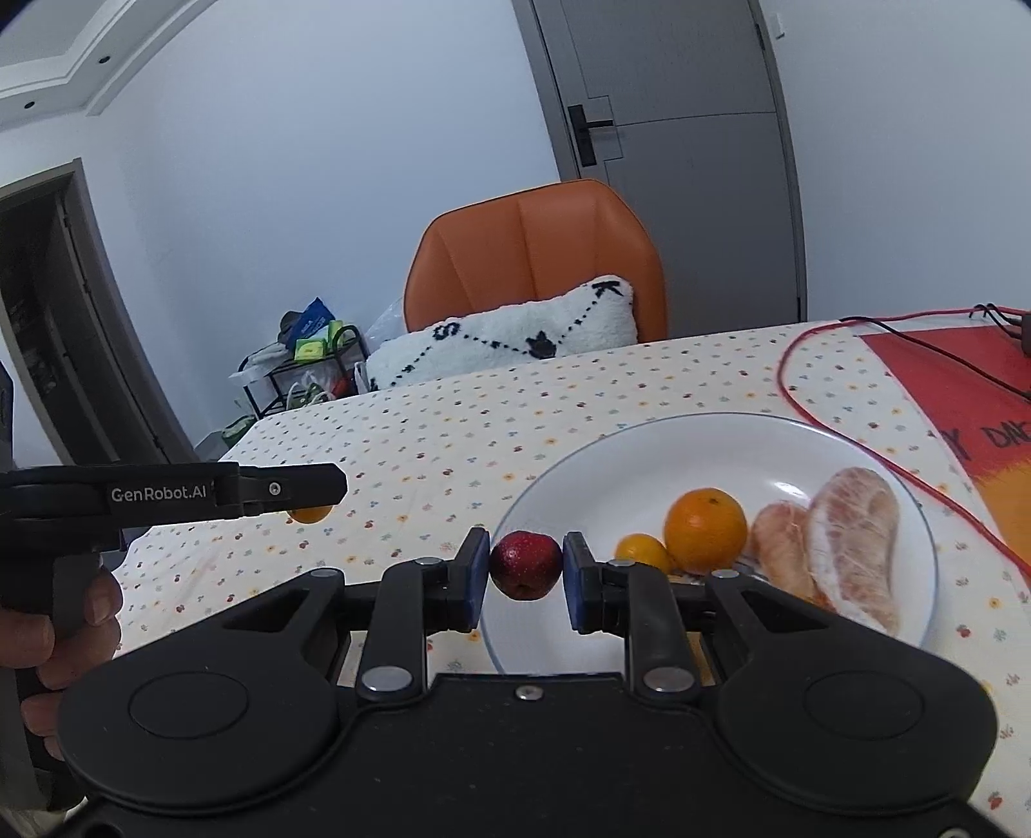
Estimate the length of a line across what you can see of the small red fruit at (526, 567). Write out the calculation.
True span ≈ 1.9 cm
Opposite edges: (526, 531), (526, 601)
Span in pixels = 601 − 531 = 70 px
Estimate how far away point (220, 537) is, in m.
0.35
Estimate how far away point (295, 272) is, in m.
1.92
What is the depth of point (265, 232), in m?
1.83
